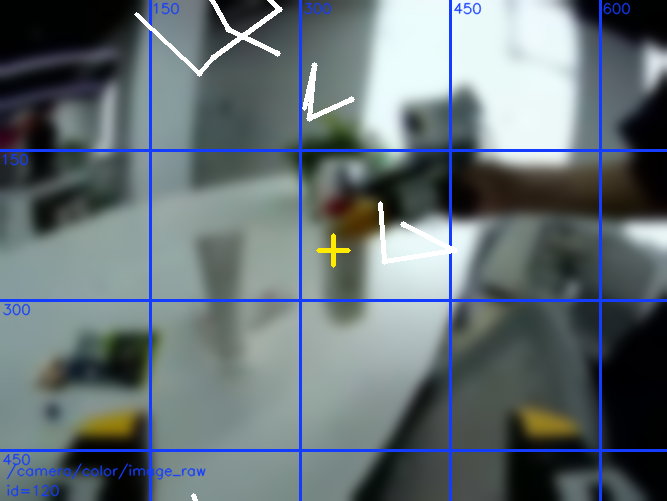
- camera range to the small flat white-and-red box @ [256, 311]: 0.440 meters
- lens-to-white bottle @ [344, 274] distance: 0.276 meters
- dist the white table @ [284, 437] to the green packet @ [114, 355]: 0.273 meters
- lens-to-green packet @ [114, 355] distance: 0.323 meters
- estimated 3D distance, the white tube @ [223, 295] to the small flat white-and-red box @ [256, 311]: 0.140 meters
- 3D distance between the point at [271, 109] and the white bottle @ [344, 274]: 3.216 meters
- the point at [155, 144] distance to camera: 2.438 meters
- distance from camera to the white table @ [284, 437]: 0.272 meters
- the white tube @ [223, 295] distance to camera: 0.307 meters
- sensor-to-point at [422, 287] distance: 0.623 meters
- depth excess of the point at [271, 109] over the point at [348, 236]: 2.747 meters
